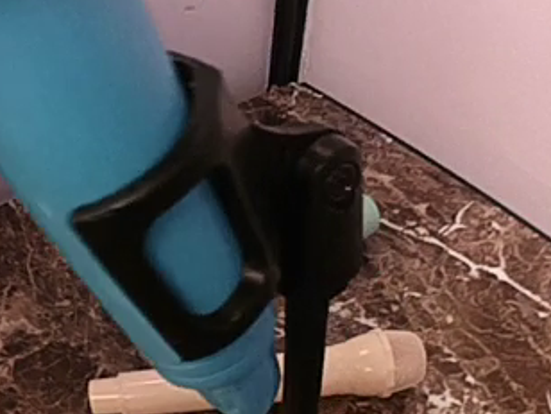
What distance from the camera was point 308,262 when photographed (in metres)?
0.141

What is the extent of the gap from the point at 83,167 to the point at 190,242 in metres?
0.025

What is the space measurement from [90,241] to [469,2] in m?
0.585

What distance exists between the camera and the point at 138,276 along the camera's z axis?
0.097m

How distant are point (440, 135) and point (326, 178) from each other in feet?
1.902

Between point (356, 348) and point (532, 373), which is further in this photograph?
point (532, 373)

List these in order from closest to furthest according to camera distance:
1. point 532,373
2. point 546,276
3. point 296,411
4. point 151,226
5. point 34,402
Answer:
1. point 151,226
2. point 296,411
3. point 34,402
4. point 532,373
5. point 546,276

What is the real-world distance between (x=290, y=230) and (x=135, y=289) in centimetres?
4.8

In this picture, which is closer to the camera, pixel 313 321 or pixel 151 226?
pixel 151 226

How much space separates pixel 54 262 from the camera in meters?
0.495

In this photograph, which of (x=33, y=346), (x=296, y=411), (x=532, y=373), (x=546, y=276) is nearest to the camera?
(x=296, y=411)

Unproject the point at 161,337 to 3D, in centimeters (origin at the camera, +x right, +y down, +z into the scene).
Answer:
(-2.1, 2.4, 11.0)

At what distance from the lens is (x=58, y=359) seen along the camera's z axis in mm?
422

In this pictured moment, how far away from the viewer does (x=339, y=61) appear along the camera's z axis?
0.749 meters

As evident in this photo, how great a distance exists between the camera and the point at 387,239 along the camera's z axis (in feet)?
1.850

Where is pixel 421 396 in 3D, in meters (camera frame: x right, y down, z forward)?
(0.110, 0.140, 0.436)

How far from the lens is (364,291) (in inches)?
20.15

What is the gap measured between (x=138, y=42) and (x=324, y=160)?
59mm

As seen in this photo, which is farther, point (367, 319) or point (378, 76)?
point (378, 76)

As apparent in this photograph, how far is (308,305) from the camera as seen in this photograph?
5.98 inches

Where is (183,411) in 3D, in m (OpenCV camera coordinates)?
(-0.061, 0.137, 0.394)

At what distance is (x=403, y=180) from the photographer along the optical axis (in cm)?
63.5

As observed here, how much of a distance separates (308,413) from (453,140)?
542mm
